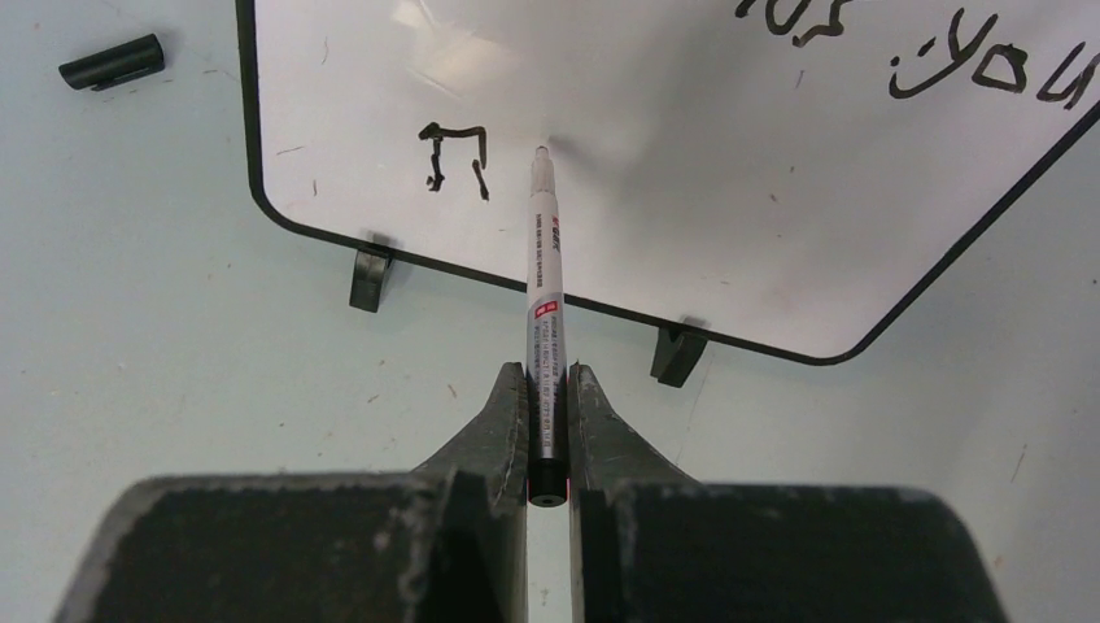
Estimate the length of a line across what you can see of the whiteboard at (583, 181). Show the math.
Physical size ≈ 31.2 cm
Edges: (252, 181), (1033, 181)
Size in pixels = 1033 − 252 = 781 px
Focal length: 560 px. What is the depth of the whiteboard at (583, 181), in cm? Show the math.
Depth = focal length × physical size / size in pixels = 560 × 31.2 / 781 = 22.4 cm
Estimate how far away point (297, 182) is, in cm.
22.8
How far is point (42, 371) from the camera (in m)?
0.24
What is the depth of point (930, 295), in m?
0.33
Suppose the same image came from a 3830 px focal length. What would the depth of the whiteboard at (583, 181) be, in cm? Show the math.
Depth = focal length × physical size / size in pixels = 3830 × 31.2 / 781 = 153.0 cm
